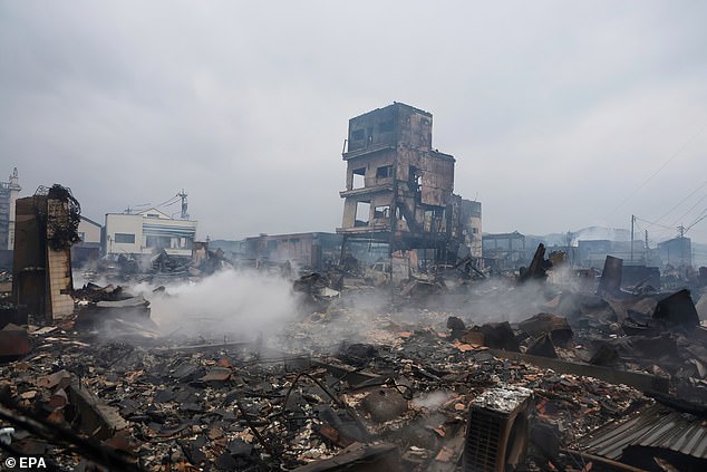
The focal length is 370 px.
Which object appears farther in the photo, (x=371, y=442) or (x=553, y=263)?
(x=553, y=263)

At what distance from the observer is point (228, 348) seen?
328 inches

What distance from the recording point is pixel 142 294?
1375 centimetres

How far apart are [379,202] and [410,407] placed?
22682 mm

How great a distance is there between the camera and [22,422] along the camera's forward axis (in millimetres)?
1215

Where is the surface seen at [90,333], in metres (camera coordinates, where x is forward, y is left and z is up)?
(8.34, 5.93, -2.19)

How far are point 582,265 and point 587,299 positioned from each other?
31.8 meters

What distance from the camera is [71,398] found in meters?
4.95

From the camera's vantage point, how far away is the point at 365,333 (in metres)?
11.0

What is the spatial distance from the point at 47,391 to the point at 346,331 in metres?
7.16

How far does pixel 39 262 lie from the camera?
30.9 ft

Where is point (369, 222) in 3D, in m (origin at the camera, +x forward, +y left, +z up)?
(27.47, -1.20, 0.99)

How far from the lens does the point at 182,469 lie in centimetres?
379

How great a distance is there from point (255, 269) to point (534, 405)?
21822mm

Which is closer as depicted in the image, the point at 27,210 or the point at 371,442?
the point at 371,442

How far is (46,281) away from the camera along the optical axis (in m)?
9.38

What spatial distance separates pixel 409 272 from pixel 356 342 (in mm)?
14238

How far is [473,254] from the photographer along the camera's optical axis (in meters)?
42.8

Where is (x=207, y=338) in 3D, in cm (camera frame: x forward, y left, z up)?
(934, 368, -259)

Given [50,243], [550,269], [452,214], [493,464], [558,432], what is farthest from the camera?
[452,214]

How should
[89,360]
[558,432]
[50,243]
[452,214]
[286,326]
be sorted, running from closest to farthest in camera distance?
1. [558,432]
2. [89,360]
3. [50,243]
4. [286,326]
5. [452,214]

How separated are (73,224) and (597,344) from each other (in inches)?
526

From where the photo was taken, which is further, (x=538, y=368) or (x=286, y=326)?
(x=286, y=326)
